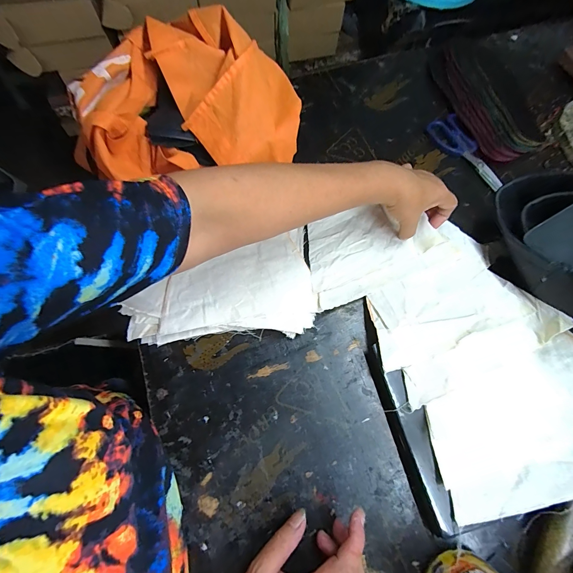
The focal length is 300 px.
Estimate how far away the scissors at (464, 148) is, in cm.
49.2
